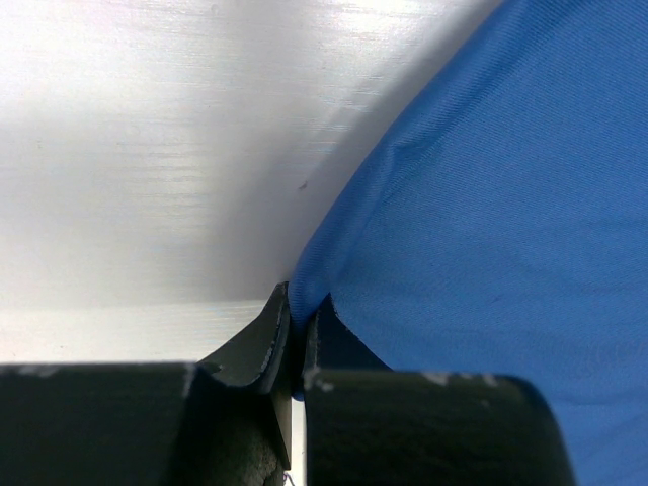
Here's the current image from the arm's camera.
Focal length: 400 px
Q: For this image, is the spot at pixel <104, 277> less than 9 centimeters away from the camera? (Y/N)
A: N
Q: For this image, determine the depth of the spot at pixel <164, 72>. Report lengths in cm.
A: The estimated depth of the spot at pixel <164, 72> from the camera is 10.6 centimeters.
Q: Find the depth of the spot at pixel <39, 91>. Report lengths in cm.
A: The spot at pixel <39, 91> appears at a camera distance of 10.6 centimeters.
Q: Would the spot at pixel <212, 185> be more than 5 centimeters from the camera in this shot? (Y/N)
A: Y
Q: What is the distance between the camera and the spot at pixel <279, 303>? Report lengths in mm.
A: From the lens, the spot at pixel <279, 303> is about 118 millimeters away.
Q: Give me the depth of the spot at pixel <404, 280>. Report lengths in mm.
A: Measured from the camera, the spot at pixel <404, 280> is 148 millimeters away.
